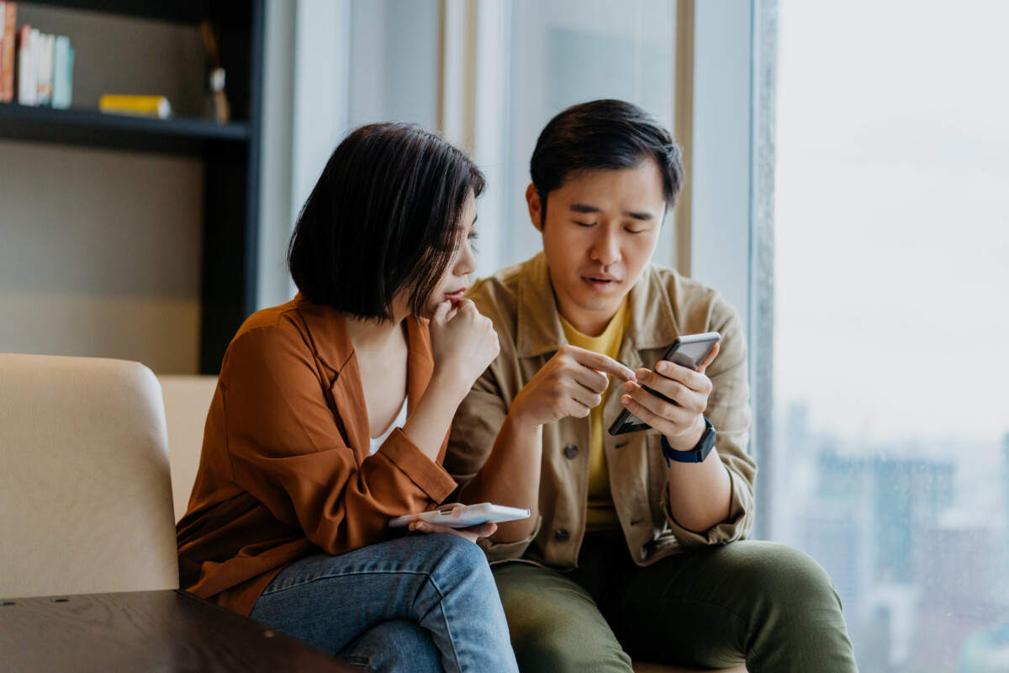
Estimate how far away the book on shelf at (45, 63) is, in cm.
251.2
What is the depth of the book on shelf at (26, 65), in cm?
248.0
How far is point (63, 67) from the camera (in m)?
2.55
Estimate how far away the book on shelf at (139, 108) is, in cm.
260.4
